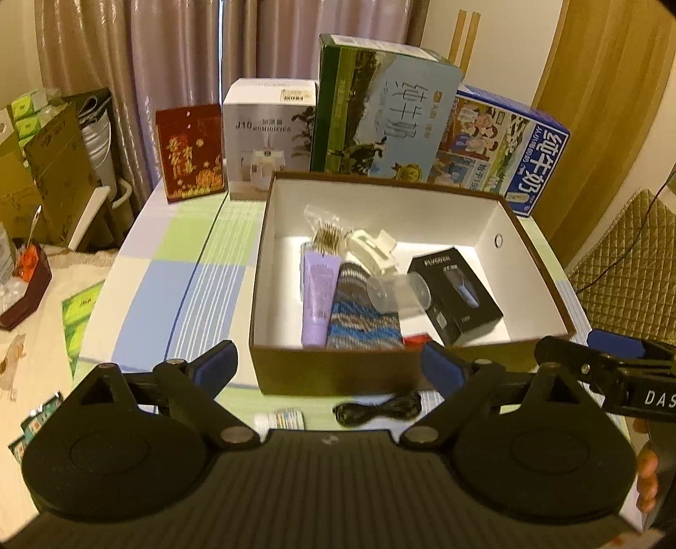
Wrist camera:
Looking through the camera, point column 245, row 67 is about 1065 mm away.
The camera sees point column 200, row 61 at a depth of 1031 mm.
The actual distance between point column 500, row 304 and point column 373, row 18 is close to 1225 mm.
